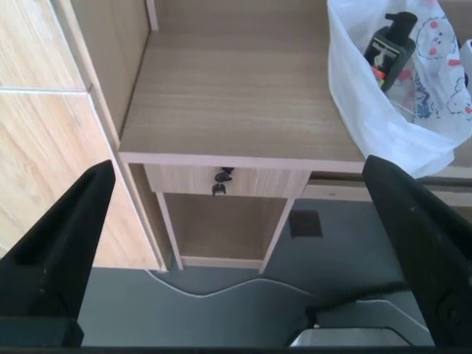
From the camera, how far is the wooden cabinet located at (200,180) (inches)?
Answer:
22.7 inches
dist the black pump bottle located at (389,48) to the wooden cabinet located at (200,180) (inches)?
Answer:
14.5 inches
